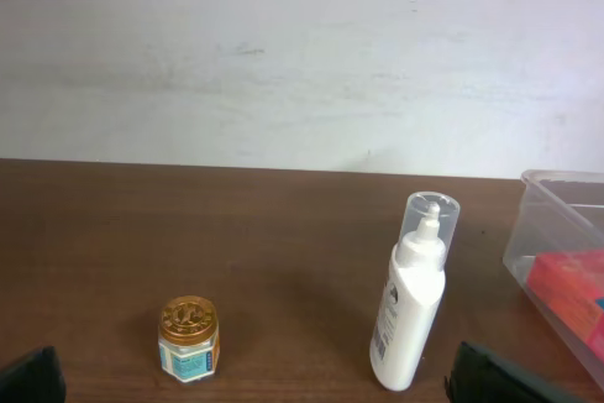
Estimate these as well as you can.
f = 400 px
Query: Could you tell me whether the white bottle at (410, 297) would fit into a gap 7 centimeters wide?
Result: yes
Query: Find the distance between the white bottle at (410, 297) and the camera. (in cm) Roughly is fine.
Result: 24 centimeters from the camera.
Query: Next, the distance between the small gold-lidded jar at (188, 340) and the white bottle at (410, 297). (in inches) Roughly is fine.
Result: Roughly 6 inches in a straight line.
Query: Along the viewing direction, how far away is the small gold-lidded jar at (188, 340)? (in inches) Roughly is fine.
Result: About 10 inches.
